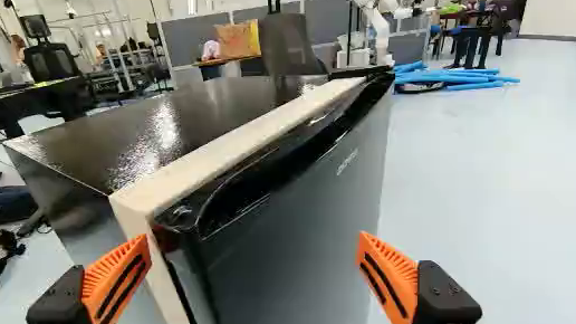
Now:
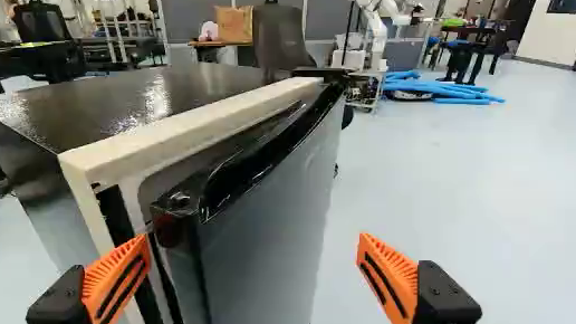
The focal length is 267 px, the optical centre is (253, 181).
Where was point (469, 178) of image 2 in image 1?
[501, 163]
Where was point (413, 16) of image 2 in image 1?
[414, 7]
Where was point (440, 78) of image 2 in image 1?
[447, 66]
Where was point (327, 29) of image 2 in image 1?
[328, 32]
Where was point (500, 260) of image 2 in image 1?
[555, 247]
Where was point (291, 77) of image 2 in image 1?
[330, 80]
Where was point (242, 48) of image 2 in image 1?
[246, 61]
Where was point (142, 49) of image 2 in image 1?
[146, 76]
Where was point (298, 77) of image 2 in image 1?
[338, 79]
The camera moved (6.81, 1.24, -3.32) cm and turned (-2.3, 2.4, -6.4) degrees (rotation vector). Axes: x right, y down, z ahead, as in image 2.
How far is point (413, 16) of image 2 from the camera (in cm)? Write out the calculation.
In image 1: (414, 7)
Lens distortion: small
Corrected for the turn = (414, 7) rotated by (2.3, -2.4, 6.4) degrees = (422, 15)
Disparity in x = 422 − 413 = 9 px, too small to triangulate
Estimated depth ≈ 253.7 cm
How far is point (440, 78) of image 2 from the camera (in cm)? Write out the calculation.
In image 1: (447, 66)
Lens distortion: small
Corrected for the turn = (447, 66) rotated by (2.3, -2.4, 6.4) degrees = (445, 78)
Disparity in x = 445 − 440 = 5 px, too small to triangulate
Estimated depth ≈ 378.8 cm
